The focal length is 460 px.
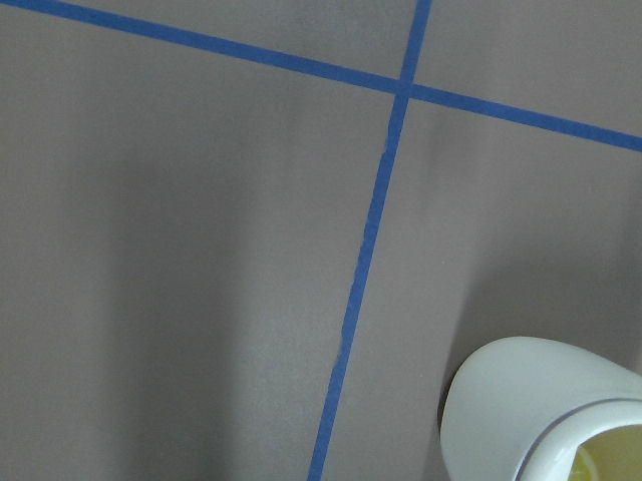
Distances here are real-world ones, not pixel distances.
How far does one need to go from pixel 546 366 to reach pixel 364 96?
0.208m

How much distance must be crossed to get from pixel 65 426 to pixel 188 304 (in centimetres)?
12.8

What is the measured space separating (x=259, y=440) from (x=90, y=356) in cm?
13.6

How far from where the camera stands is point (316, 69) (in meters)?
0.318

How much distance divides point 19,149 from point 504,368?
1.152 feet

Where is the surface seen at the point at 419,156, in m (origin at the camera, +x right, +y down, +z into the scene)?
(0.069, -0.058, 0.328)

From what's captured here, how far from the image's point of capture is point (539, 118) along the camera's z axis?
0.328 meters

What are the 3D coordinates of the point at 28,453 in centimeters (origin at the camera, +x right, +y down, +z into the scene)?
(-21.5, 15.7, 33.7)

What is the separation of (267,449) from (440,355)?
0.147 metres

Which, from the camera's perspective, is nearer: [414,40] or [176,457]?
[414,40]

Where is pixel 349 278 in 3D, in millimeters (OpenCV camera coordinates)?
(20, 28, 334)

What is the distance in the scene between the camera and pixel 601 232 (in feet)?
1.113

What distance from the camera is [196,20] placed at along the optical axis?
312 millimetres

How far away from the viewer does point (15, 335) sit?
32.8cm

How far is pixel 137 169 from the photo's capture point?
0.320 m

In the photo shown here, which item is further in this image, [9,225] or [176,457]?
[176,457]

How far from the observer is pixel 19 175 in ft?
1.039

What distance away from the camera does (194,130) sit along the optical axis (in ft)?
1.046

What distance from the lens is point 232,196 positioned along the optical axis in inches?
12.78

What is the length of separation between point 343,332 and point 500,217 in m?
0.140
